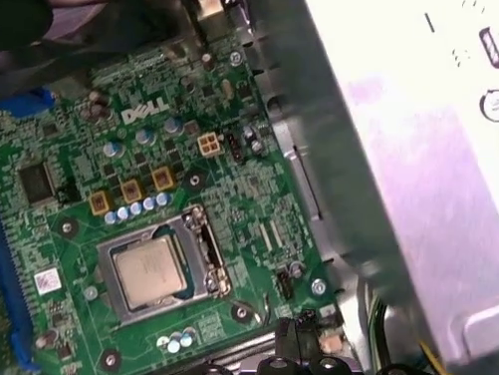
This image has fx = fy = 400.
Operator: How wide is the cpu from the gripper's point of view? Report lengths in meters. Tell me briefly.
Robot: Looks like 0.03m.
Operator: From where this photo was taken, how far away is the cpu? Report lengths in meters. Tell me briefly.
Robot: Roughly 0.21m.
